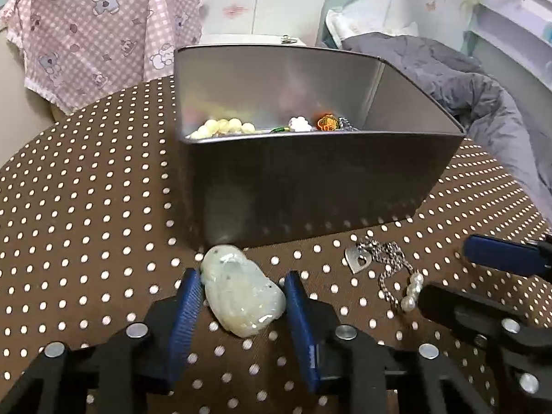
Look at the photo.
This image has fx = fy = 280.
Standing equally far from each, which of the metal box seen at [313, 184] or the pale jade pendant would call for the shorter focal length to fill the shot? the metal box
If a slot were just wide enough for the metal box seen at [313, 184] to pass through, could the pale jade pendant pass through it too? yes
